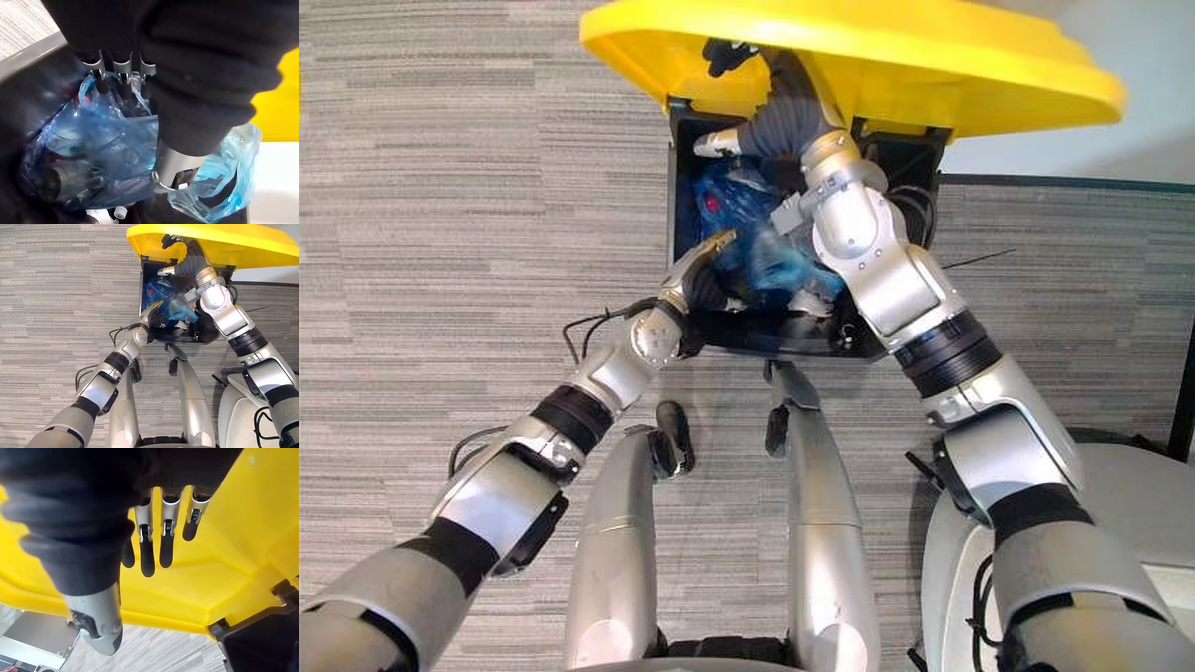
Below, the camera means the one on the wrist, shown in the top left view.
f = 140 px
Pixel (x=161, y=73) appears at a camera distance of six centimetres.
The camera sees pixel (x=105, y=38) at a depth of six centimetres.
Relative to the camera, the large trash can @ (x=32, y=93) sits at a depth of ten centimetres.
